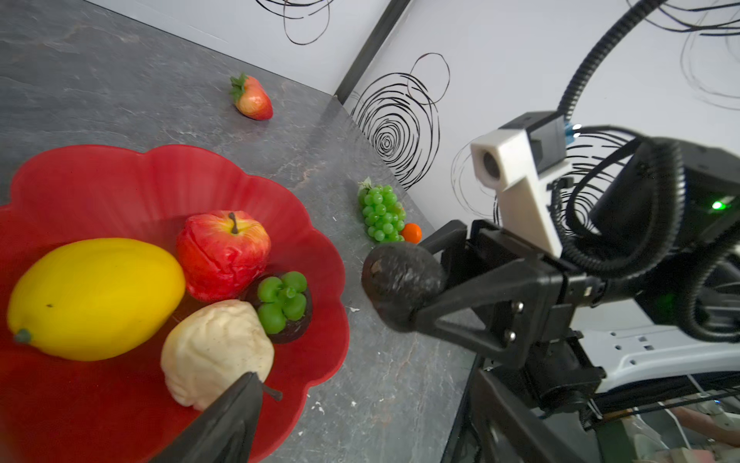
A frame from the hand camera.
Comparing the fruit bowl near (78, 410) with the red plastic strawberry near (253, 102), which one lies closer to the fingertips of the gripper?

fruit bowl

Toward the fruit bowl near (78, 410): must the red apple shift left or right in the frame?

left

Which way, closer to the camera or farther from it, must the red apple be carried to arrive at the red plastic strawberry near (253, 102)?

farther

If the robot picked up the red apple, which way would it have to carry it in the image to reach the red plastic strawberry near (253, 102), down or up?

up

